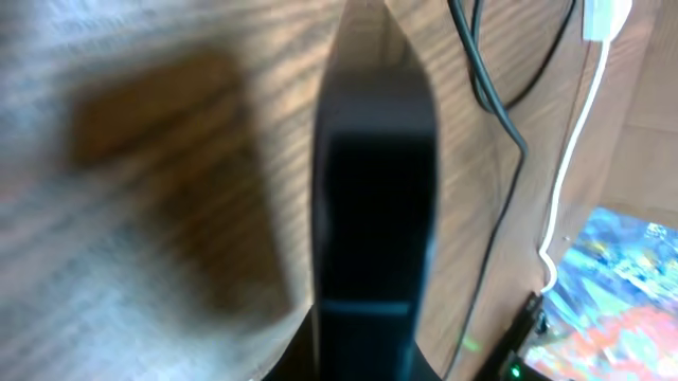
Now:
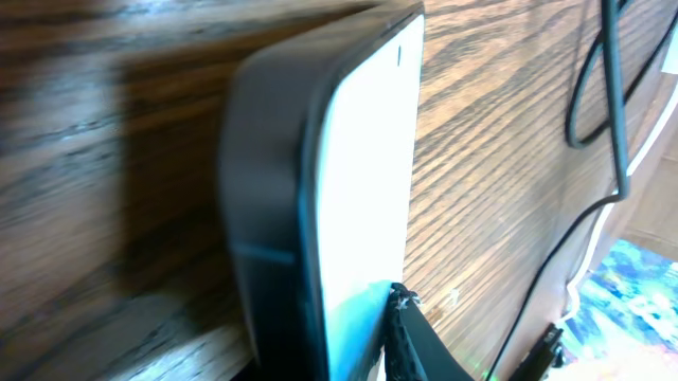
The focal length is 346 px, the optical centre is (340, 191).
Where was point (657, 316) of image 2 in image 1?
[642, 278]
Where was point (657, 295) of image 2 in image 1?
[639, 257]
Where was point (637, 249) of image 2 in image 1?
[615, 215]
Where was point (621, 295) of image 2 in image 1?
[607, 262]
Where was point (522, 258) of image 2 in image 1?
[466, 222]
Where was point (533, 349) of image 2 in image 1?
[516, 318]
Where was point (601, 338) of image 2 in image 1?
[594, 306]
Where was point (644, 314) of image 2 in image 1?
[630, 277]
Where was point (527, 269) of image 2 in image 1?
[476, 233]
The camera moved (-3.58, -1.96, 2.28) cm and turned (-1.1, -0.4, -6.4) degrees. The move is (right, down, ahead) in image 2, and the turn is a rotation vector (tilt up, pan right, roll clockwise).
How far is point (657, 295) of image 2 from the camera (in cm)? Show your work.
Match in image 1: (639, 257)
Lens distortion: small
With the camera's turn undone = (639, 257) rotated by (1.1, 0.4, 6.4) degrees = (633, 284)
Disparity in x = 633 - 657 = -24 px
Pixels from centre = 633 - 340 = 293 px
Depth = (focal length · move right - pixels from centre · move ahead) / disparity = (346 · (-3.58) - 293 · 2.28) / (-24) = (-1238.68 - 668.04) / (-24) = -1906.72 / (-24) = 79.4 cm
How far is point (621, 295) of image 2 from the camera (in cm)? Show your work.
Match in image 1: (607, 262)
Lens distortion: small
With the camera's turn undone = (607, 262) rotated by (1.1, 0.4, 6.4) degrees = (600, 285)
Disparity in x = 600 - 621 = -21 px
Pixels from centre = 600 - 340 = 260 px
Depth = (focal length · move right - pixels from centre · move ahead) / disparity = (346 · (-3.58) - 260 · 2.28) / (-21) = (-1238.68 - 592.8) / (-21) = -1831.48 / (-21) = 87.2 cm
